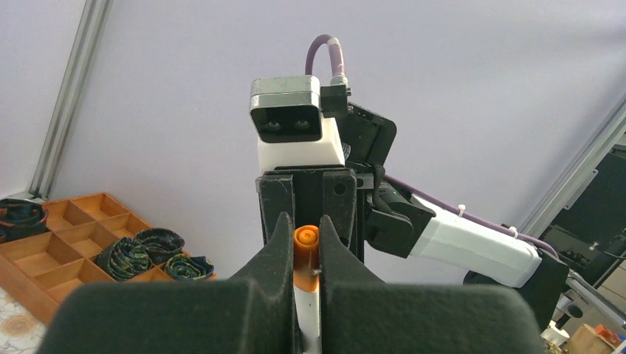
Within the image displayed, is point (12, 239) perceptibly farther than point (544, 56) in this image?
No

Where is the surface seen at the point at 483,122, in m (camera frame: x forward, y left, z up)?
(0.669, -0.357, 0.124)

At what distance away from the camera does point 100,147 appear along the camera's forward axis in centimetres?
72.3

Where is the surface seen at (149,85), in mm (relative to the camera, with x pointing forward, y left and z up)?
(686, 360, 206)

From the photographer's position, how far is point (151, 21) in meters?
0.655

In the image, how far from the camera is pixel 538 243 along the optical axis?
412mm

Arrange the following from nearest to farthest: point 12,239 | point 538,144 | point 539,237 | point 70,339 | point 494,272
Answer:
point 70,339 < point 494,272 < point 12,239 < point 538,144 < point 539,237

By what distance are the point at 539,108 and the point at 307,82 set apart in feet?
2.210

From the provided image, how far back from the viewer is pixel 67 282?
541 millimetres

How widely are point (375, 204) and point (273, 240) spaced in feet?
0.657

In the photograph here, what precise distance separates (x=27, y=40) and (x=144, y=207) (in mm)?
382

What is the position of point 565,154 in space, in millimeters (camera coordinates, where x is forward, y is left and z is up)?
(681, -545, 56)

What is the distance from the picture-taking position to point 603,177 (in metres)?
0.758

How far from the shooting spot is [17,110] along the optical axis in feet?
1.972

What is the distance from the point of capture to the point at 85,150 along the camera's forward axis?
726mm

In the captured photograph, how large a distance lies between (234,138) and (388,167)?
348 millimetres

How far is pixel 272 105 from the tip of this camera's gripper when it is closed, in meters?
0.075

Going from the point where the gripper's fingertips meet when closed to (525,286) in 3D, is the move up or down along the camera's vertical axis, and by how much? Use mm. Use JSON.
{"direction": "down", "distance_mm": 110}

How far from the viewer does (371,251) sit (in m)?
0.761

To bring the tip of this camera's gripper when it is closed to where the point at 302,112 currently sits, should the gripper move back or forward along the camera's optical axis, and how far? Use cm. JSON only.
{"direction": "forward", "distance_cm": 4.0}

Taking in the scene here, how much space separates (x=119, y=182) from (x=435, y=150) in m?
0.726

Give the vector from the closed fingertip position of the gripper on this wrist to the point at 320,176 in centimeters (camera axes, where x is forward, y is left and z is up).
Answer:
(5.9, -0.6, 2.1)

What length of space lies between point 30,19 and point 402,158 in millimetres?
734

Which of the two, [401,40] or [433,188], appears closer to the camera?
[401,40]

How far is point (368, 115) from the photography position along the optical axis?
273 mm

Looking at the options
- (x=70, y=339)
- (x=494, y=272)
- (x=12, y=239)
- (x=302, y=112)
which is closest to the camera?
(x=70, y=339)

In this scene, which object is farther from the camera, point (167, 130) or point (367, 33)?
point (167, 130)
